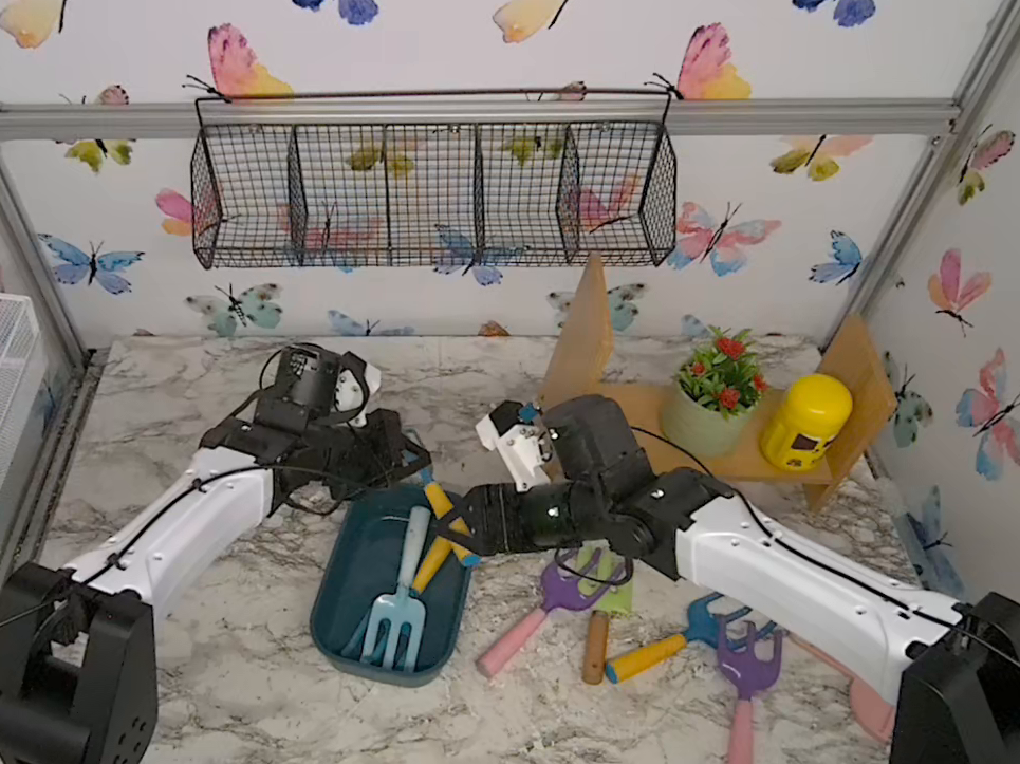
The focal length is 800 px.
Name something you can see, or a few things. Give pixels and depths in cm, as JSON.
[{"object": "yellow canister", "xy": [814, 409], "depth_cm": 92.1}, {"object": "potted red flower plant", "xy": [725, 357], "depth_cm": 90.1}]
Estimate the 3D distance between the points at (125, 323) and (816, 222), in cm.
101.7
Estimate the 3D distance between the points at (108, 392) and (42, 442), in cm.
12.3
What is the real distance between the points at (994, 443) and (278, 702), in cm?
87.9
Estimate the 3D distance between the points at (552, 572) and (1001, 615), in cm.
54.4
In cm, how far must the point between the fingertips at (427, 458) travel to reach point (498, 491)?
15.8
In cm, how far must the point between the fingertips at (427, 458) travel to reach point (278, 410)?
21.9
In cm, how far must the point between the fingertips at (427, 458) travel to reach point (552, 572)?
23.5
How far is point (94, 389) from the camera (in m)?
1.20
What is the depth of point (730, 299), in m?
1.18
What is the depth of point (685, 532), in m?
0.59
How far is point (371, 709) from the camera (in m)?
0.89
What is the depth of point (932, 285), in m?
1.05
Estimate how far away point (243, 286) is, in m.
1.20
